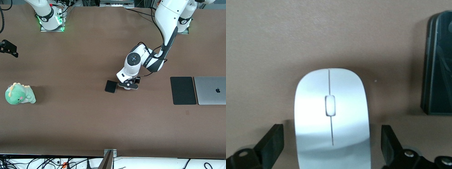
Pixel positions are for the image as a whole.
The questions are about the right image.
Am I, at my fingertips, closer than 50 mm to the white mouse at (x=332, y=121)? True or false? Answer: true
